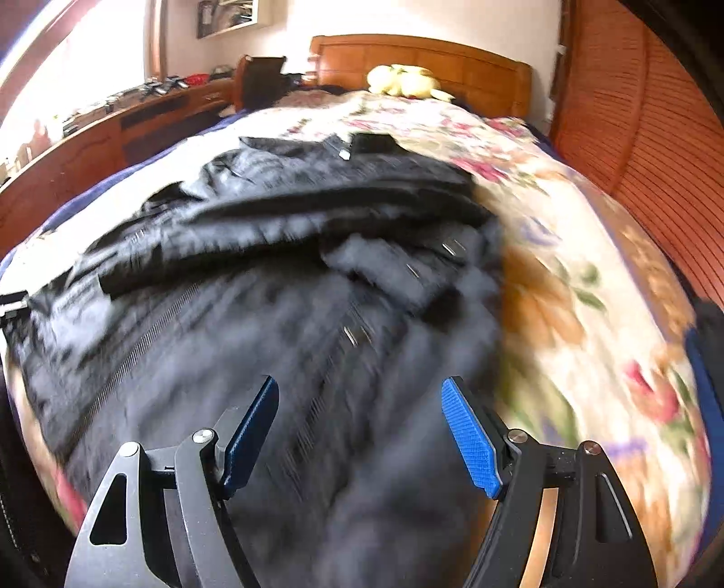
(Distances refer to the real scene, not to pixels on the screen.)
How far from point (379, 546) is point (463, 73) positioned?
1.71 metres

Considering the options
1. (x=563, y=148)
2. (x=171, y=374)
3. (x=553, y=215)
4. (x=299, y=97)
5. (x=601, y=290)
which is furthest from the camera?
(x=299, y=97)

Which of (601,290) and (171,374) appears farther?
(601,290)

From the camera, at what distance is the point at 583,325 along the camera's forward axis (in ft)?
0.70

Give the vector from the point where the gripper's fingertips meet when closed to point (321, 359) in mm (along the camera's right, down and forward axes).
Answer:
(-25, -4, 40)

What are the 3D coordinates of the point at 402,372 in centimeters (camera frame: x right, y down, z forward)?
(2.6, 4.0, 16.9)

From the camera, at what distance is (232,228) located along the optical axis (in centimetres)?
24.1

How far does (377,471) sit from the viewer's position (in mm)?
121

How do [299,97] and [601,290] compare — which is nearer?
[601,290]

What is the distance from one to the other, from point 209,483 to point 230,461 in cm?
1.0

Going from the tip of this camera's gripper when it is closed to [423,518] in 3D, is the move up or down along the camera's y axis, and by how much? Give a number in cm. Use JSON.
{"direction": "down", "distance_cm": 6.2}

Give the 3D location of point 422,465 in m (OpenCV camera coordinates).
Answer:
(0.031, 0.079, 0.122)

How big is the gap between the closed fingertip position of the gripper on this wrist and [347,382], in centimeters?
3.3

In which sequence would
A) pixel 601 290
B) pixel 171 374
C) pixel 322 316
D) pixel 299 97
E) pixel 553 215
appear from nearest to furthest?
pixel 171 374
pixel 322 316
pixel 601 290
pixel 553 215
pixel 299 97

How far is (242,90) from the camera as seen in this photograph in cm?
92.3

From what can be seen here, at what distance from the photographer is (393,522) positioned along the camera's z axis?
0.328 ft

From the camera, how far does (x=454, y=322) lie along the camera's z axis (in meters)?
0.19

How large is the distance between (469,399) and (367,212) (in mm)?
199

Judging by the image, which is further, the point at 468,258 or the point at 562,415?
the point at 468,258

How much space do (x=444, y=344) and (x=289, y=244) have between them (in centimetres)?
15.2

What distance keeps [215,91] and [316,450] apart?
1.89 m

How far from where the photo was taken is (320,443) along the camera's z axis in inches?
5.11

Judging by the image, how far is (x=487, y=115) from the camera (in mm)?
1120

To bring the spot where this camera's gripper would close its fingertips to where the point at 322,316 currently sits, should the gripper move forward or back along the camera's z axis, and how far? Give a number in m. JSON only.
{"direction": "forward", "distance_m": 0.068}

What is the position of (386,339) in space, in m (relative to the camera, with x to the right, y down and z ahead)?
(0.017, 0.022, 0.185)

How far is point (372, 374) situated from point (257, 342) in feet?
0.25

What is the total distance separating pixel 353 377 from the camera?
0.16 m
